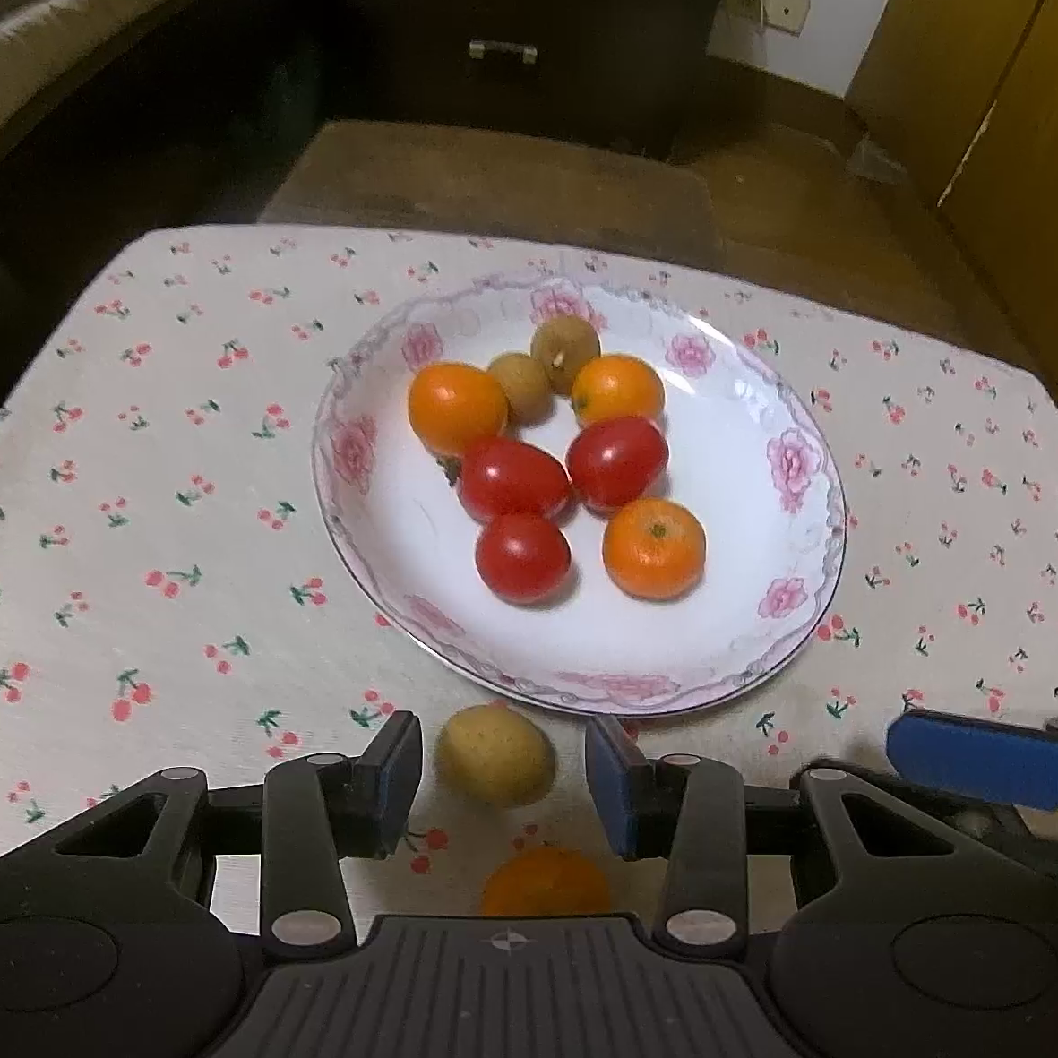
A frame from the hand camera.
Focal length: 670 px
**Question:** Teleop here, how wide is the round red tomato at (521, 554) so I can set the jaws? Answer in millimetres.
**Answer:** 28 millimetres.

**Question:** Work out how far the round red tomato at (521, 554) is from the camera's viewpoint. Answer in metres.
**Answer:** 0.201 metres.

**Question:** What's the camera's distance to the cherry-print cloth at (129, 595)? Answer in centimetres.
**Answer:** 20.2 centimetres.

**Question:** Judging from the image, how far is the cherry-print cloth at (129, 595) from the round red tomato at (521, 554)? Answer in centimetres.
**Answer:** 13.3 centimetres.

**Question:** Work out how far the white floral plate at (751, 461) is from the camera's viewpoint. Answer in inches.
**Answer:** 9.9 inches.

